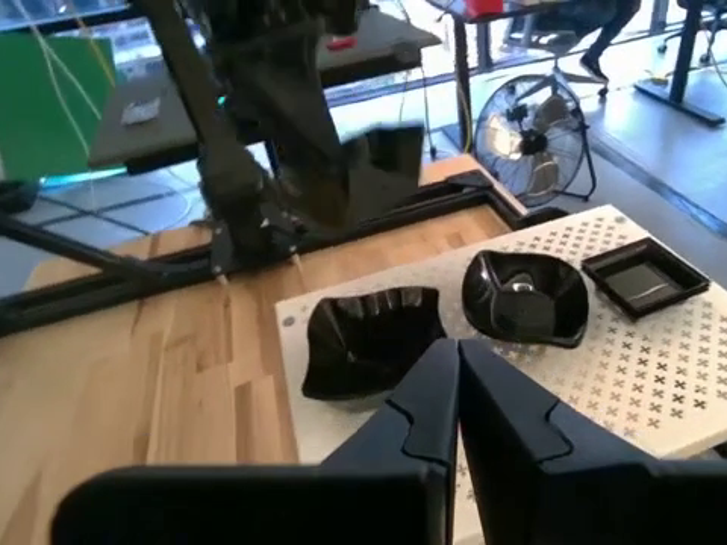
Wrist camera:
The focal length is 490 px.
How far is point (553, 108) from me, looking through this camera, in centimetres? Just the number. 211.8
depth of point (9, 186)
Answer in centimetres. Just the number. 333.1
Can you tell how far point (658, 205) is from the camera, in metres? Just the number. 2.122
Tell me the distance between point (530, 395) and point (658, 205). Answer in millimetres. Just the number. 2466
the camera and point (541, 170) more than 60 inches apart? yes
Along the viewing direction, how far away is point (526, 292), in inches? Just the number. 13.4
